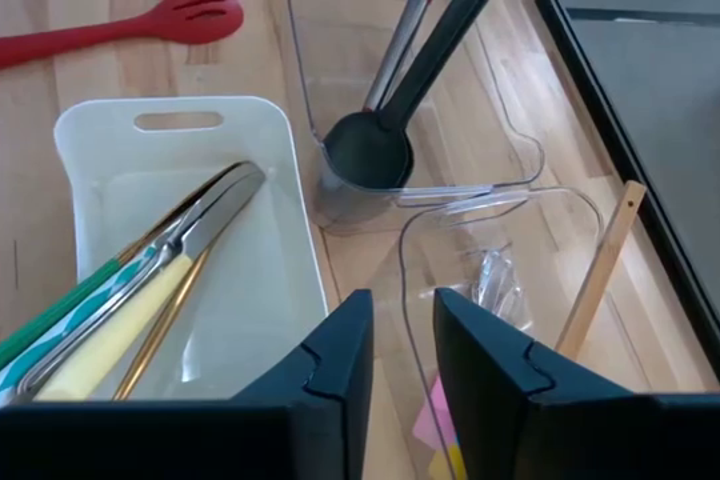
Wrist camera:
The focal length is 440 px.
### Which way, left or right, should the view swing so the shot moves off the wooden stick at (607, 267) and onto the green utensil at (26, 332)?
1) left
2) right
1

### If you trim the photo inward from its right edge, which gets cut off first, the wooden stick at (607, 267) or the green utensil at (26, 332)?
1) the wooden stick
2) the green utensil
1

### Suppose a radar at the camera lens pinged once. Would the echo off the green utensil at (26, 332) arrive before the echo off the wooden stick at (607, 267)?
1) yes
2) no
1

